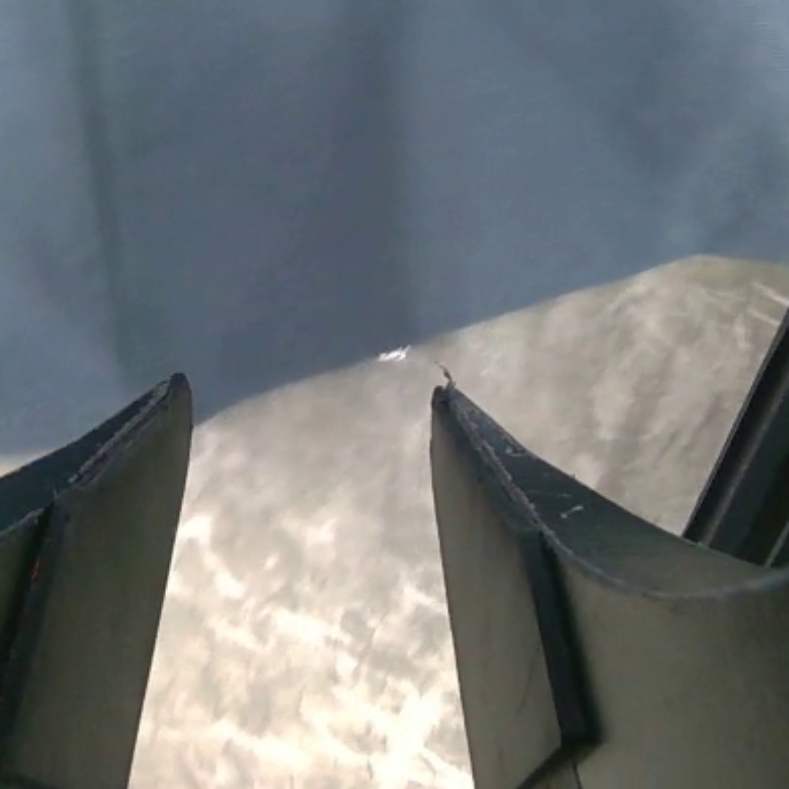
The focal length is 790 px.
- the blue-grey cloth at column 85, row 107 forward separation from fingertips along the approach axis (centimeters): 4
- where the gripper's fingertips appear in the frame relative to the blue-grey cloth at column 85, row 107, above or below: below
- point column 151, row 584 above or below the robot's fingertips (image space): below
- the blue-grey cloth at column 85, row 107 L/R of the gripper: left
